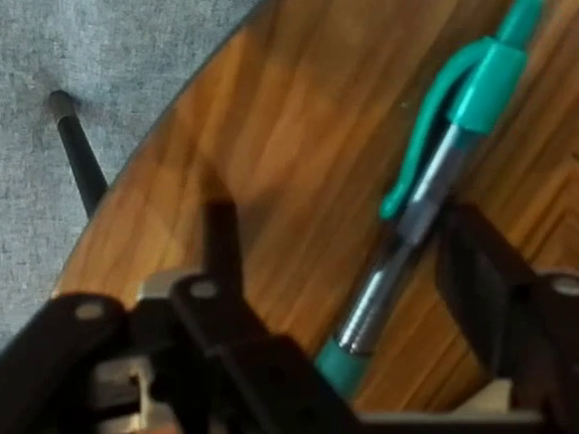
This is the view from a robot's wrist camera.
Input: So which is further, the spot at (397, 396) or the spot at (397, 262)?
Output: spot at (397, 396)
Input: Say how far the spot at (453, 172) is from the spot at (397, 262). (Unit: meters)
Output: 0.025
Input: How far into the scene is the spot at (211, 144), counting from the camera? (Unit: meters)
Output: 0.154
Input: Which is further into the scene, the spot at (548, 11) or the spot at (540, 391)?
Output: spot at (548, 11)
Input: Where along the depth axis is the spot at (221, 165), counting from the camera? (Unit: meters)
Output: 0.157
Input: how far away is the spot at (221, 165) from the spot at (397, 396)
(Unit: meters)
Output: 0.085
Input: Tell me the distance from the viewpoint to the spot at (453, 172). (Unit: meters)
Output: 0.163
Input: What is the distance between the spot at (211, 144) and the spot at (540, 391), measured point to point? (Unit: meters)
Output: 0.077
